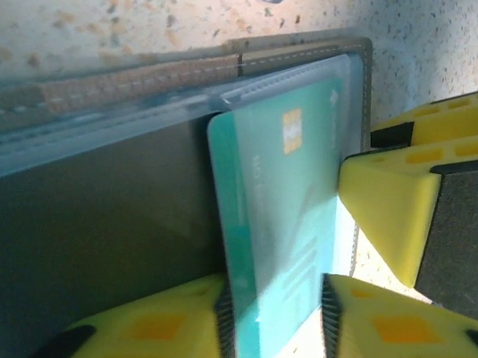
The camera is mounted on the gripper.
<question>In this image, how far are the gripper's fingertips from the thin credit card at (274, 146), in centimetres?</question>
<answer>Approximately 3.9cm.</answer>
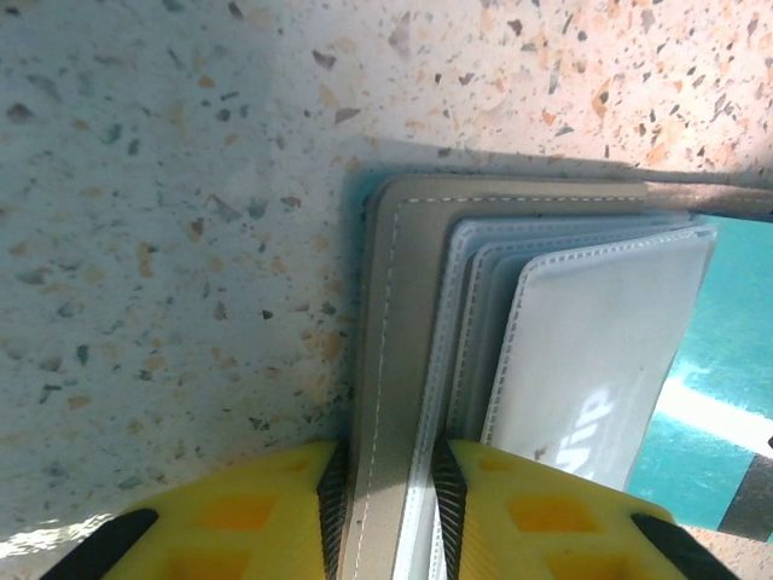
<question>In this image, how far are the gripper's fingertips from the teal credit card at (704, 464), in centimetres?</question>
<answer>Approximately 8.5cm.</answer>
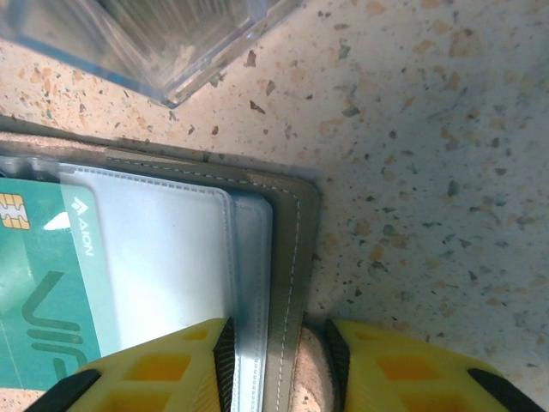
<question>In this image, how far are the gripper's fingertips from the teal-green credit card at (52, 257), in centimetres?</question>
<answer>Approximately 7.2cm.</answer>
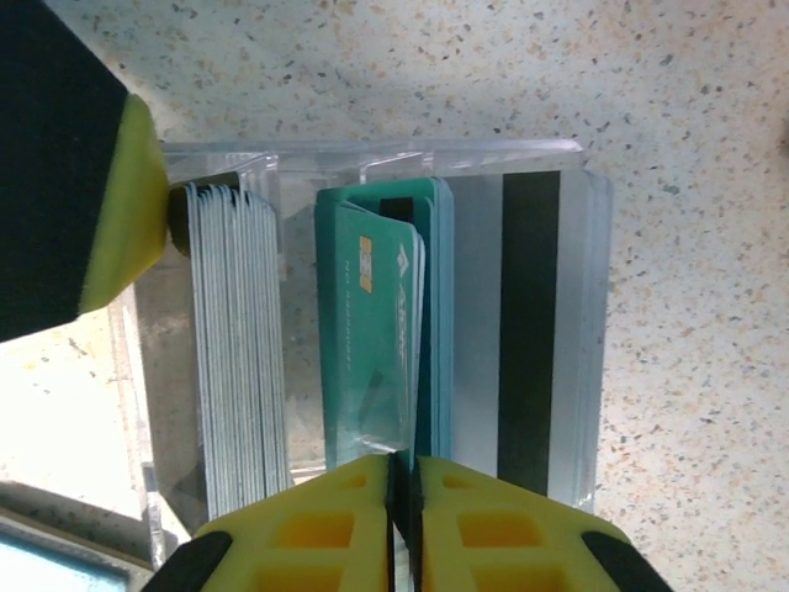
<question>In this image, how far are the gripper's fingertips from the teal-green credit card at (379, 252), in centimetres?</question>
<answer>Approximately 4.5cm.</answer>
